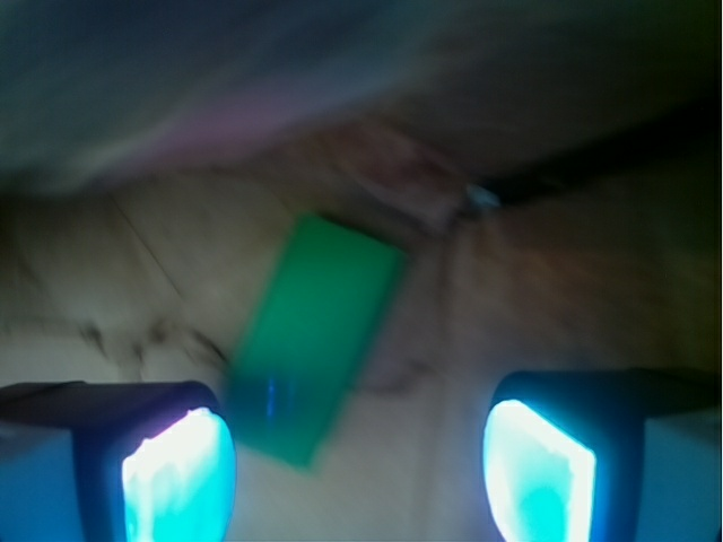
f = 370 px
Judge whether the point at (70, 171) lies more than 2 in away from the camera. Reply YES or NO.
YES.
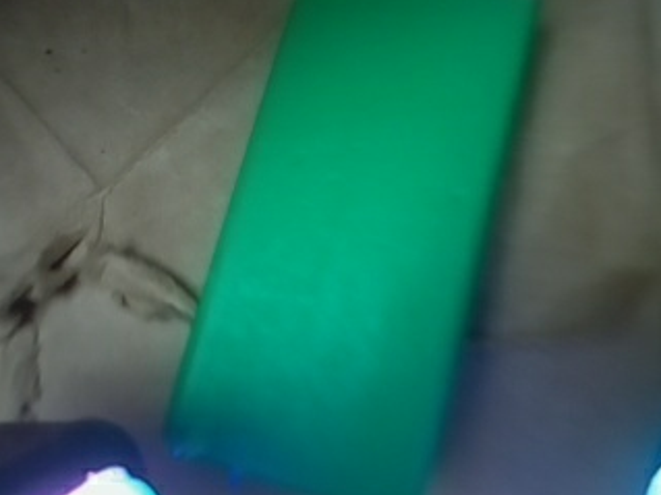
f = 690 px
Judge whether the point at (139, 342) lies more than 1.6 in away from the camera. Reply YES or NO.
YES.
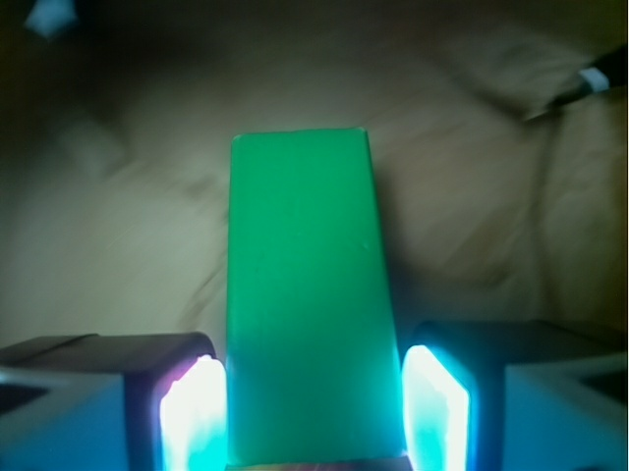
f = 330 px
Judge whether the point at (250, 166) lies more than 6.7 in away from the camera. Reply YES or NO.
NO.
